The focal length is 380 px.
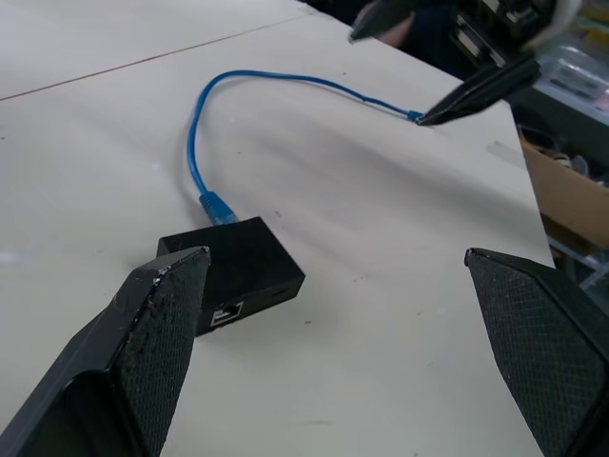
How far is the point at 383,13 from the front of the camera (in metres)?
0.222

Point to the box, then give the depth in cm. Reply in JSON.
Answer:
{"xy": [239, 270], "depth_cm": 16.1}

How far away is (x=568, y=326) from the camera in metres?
0.063

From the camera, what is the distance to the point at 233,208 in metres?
0.209

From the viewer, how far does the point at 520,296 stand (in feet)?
0.255

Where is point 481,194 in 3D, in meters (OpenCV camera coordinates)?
(0.159, -0.032, 0.336)

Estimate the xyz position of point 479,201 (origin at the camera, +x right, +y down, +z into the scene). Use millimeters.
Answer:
(151, -25, 324)

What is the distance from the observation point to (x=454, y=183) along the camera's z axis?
0.332 metres

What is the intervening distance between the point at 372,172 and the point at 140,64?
7.88 inches

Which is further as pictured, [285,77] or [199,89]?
[285,77]

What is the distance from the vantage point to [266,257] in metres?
0.172

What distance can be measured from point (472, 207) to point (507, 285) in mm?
248

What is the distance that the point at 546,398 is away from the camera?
69mm

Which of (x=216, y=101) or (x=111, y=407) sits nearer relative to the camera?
(x=111, y=407)

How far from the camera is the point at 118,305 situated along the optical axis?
2.64 inches

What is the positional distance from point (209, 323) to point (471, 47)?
21.1cm

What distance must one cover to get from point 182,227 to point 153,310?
12.5 centimetres

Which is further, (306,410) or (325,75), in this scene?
(325,75)
